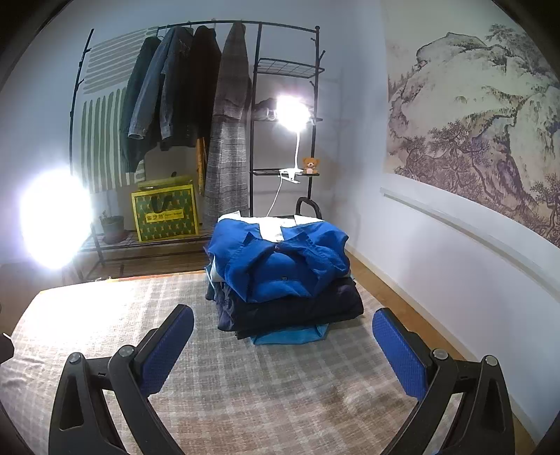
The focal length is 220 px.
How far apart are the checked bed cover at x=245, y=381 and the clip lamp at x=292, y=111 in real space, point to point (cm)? around 104.6cm
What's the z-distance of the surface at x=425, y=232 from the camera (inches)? around 34.2in
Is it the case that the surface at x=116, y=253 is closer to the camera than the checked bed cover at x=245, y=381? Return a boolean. false
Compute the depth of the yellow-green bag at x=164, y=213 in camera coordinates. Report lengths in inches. around 39.6in
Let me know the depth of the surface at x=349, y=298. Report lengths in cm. around 40.8cm
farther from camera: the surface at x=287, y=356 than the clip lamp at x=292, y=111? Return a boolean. false
